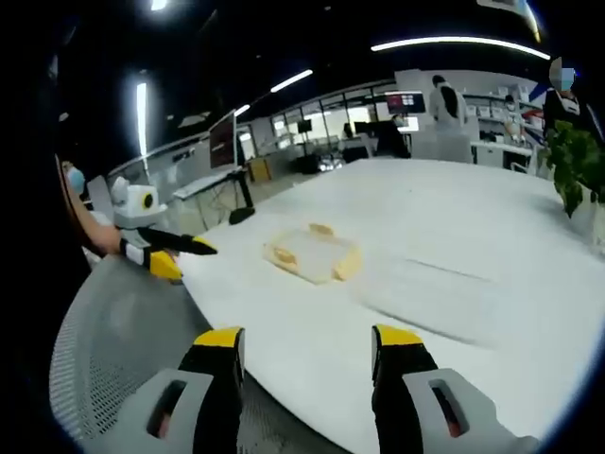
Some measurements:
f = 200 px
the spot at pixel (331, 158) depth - 177.4 inches
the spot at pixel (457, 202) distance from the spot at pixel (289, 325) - 19.6 inches
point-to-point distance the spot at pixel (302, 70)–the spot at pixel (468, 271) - 207.7 inches
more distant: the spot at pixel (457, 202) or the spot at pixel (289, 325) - the spot at pixel (457, 202)
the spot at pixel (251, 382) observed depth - 6.7 inches
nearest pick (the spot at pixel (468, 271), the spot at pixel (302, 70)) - the spot at pixel (468, 271)
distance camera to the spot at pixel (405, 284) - 9.7 inches
